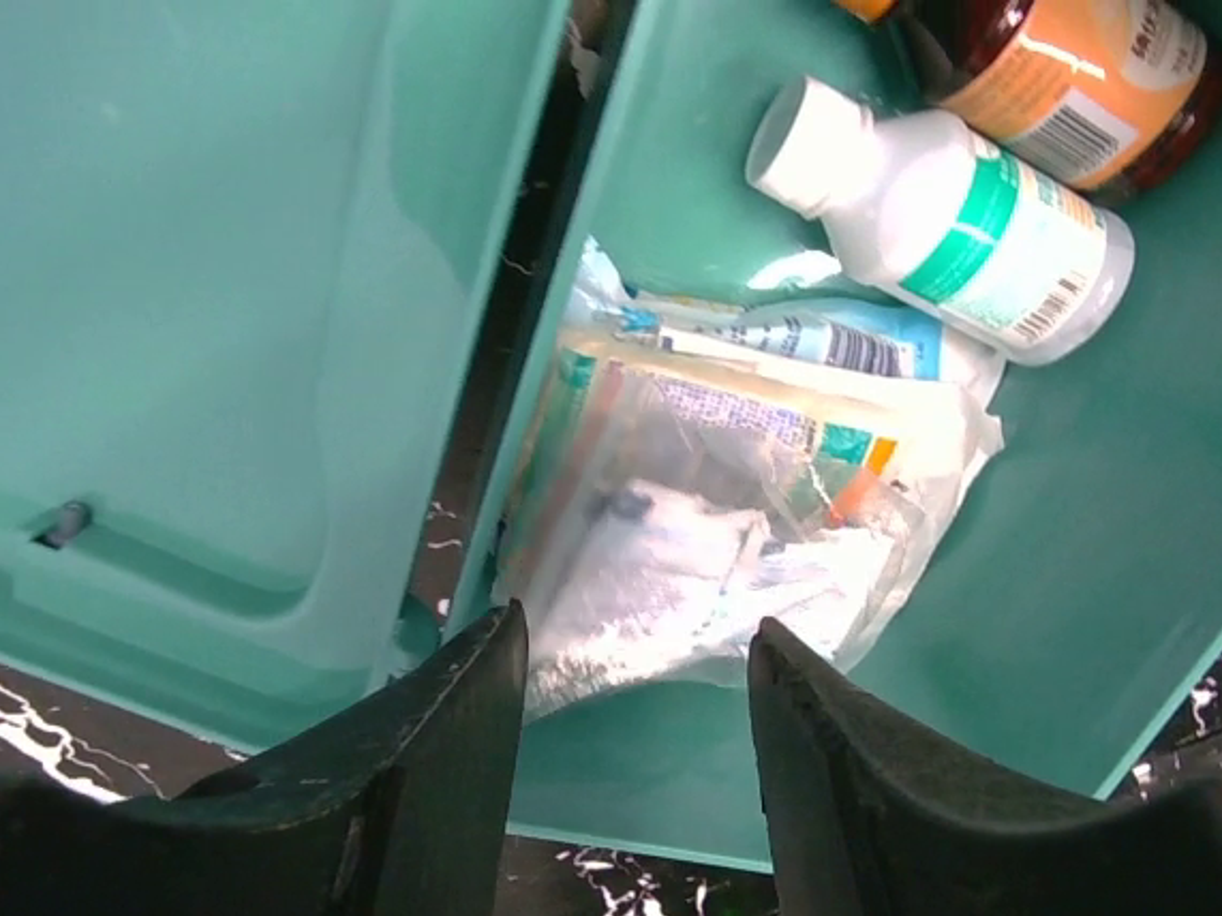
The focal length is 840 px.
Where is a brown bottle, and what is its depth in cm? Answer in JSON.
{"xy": [1103, 90], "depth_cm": 19.2}
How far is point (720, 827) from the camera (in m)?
0.20
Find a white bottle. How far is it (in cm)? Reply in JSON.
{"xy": [938, 219], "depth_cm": 20.2}
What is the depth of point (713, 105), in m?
0.22
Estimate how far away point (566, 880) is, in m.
0.37
